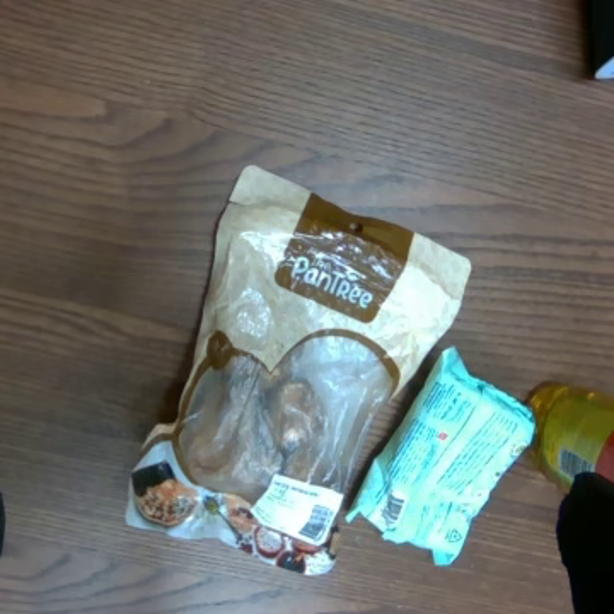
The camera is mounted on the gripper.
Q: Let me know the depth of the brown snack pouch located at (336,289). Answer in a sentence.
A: The camera is separated from the brown snack pouch by 13.2 inches.
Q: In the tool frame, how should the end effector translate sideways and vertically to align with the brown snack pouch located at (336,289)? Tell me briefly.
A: Move 1.8 inches to the right and 2.6 inches down.
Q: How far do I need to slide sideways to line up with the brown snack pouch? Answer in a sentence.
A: The left-right offset of the brown snack pouch with respect to the end effector is 1.8 inches to the right.
